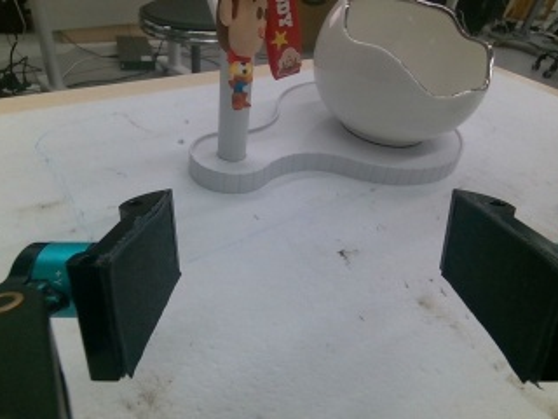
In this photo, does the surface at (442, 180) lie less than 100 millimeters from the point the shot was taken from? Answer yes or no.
No.
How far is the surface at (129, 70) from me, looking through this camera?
77.4 inches.
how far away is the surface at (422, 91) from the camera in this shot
9.7 inches.
